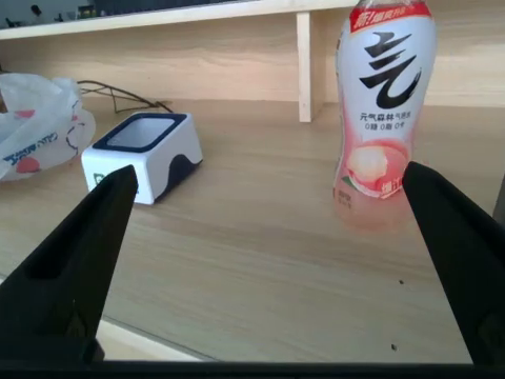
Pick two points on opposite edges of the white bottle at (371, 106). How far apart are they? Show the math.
Real span ~ 5.6 cm
Opposite edges: (341, 106), (421, 107)
Span in pixels = sqrt((421 - 341)**2 + (107 - 106)**2) = 80 px
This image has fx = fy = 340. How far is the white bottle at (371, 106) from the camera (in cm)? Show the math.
Distance = focal length * real span / span in pixels = 340 * 5.6 / 80 = 23.8 cm
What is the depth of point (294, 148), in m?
0.46
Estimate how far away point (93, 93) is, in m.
0.88
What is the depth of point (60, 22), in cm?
67.7
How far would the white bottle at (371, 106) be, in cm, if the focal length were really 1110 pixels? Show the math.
Distance = focal length * real span / span in pixels = 1110 * 5.6 / 80 = 77.7 cm
